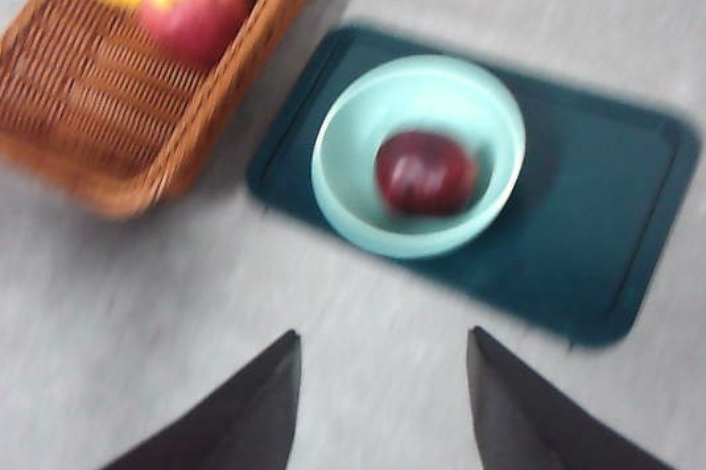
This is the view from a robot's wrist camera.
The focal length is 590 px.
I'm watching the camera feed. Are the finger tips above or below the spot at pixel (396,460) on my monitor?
The finger tips appear above the spot at pixel (396,460) in the camera image.
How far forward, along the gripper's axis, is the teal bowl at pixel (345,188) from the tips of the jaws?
23.6 centimetres ahead.
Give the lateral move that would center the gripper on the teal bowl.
From here, 2.2 centimetres left.
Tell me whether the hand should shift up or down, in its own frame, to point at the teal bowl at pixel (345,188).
Move the gripper down.
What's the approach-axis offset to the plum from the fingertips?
About 21.2 centimetres, forward only.
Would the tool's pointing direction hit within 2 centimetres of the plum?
no
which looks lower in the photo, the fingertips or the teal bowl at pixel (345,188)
In the photo, the fingertips appear lower than the teal bowl at pixel (345,188).
